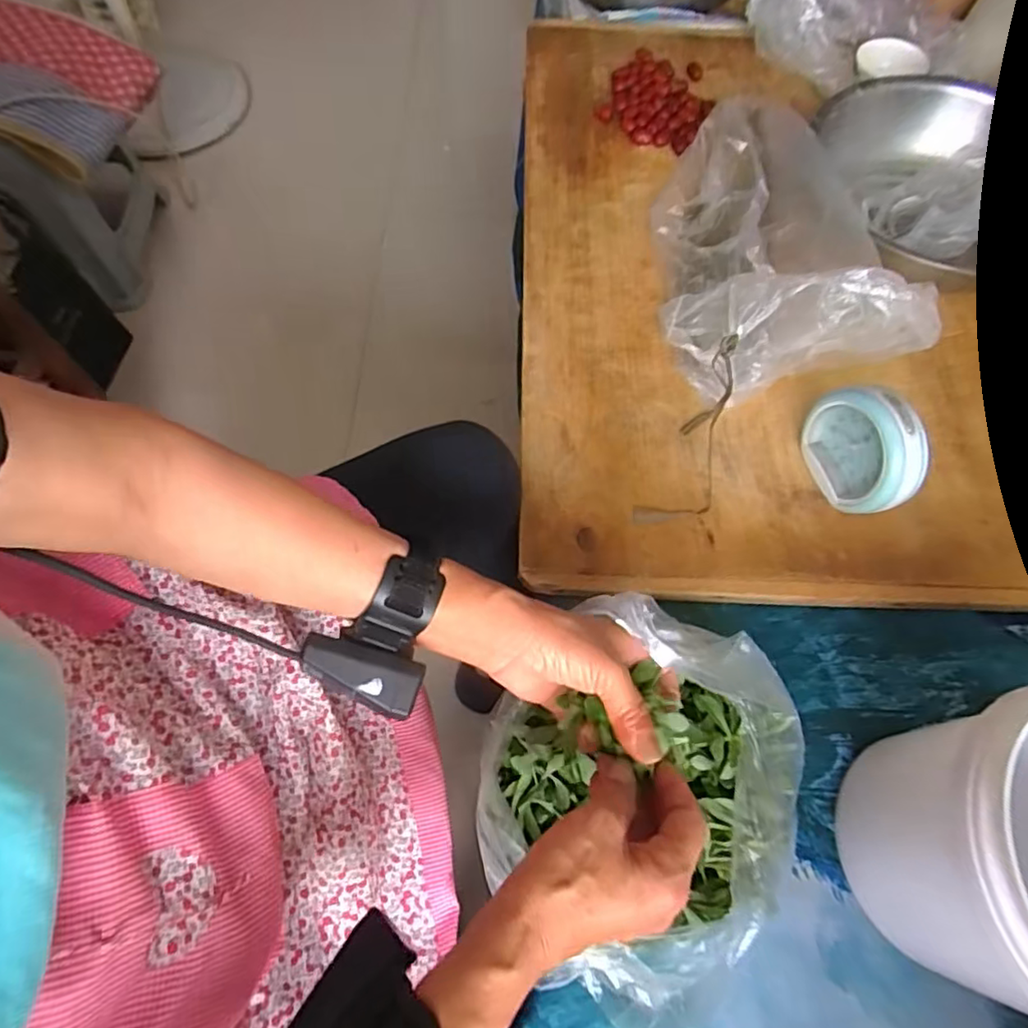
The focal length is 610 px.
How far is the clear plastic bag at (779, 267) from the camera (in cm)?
62.8
